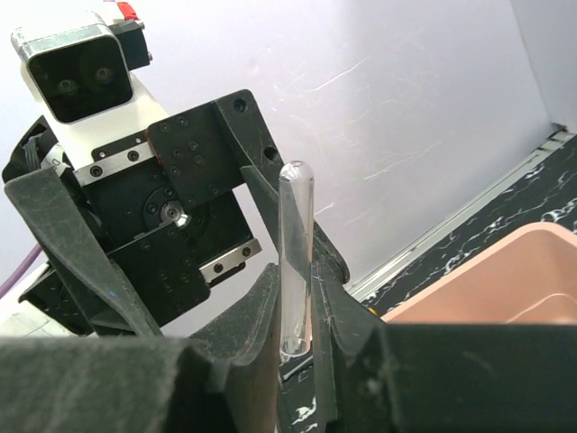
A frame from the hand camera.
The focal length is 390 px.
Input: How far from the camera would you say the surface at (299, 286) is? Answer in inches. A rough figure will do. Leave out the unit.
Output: 6
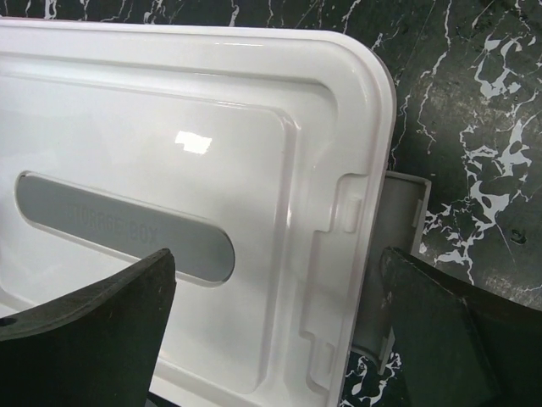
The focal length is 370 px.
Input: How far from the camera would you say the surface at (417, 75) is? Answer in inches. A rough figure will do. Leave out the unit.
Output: 11
